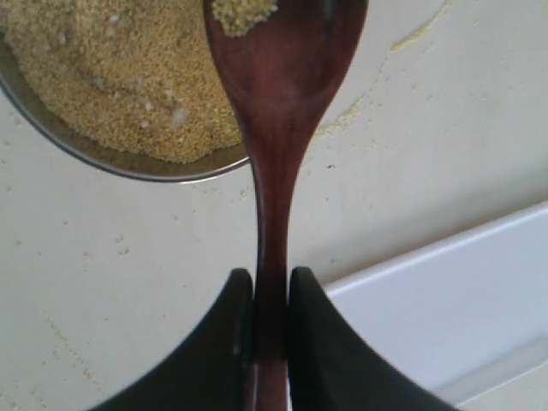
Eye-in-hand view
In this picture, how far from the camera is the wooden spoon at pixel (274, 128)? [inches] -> Looks like 4.1 inches.
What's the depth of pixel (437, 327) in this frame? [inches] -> I'd estimate 14.8 inches.
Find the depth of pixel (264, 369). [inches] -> Looks like 4.0 inches.
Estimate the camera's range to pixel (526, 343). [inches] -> Close to 16.7 inches.
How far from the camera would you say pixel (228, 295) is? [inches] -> Close to 3.9 inches.
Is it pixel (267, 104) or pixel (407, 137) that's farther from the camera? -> Pixel (407, 137) is further.
